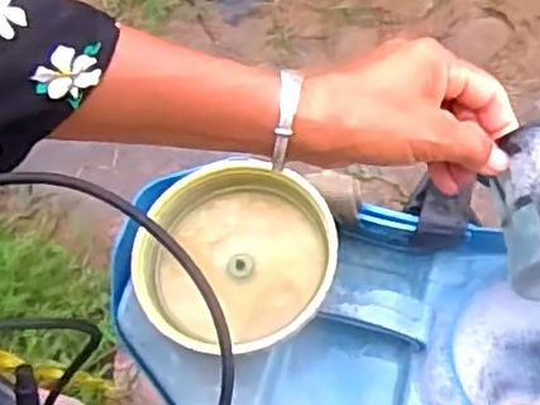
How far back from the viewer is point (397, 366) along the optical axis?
541mm

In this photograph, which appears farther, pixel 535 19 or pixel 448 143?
pixel 535 19

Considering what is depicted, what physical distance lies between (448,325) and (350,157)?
0.176 metres

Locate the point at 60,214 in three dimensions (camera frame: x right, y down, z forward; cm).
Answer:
(-48.8, 2.8, 179.0)

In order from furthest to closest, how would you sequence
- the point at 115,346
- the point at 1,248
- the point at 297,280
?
the point at 1,248 > the point at 115,346 > the point at 297,280

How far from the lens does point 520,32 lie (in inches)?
75.33

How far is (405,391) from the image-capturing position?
1.707 ft

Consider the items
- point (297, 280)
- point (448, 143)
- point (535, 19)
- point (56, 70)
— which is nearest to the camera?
point (56, 70)

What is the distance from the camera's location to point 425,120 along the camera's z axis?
39.8 cm

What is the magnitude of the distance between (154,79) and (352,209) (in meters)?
0.223

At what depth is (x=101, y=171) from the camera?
184.5 cm

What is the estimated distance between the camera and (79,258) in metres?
1.688

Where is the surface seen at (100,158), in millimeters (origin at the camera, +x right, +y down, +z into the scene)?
(-404, -104, 1833)

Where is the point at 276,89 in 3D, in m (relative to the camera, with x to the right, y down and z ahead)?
(0.003, -0.058, 0.392)

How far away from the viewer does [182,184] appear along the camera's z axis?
545 millimetres

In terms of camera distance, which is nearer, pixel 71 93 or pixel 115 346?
pixel 71 93

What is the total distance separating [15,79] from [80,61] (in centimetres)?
3.1

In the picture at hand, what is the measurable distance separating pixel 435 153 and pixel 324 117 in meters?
0.064

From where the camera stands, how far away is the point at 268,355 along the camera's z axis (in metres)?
0.537

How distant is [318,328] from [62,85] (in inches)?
10.88

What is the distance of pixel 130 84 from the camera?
0.382 metres

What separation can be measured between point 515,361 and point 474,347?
3.2 centimetres
